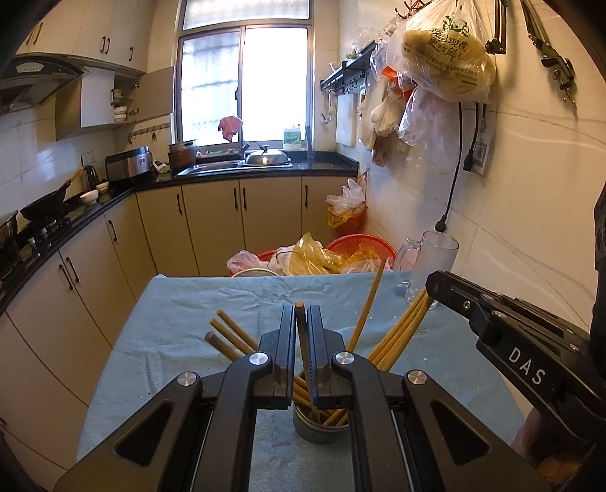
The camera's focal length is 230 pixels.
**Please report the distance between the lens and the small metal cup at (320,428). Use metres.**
0.171 m.

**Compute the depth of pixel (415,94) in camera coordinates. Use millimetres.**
447 mm.

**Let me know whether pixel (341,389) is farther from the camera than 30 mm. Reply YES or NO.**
YES.

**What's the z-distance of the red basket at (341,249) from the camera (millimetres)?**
932 mm.

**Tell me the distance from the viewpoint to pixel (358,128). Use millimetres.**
1182 mm.

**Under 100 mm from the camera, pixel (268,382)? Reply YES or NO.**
YES.

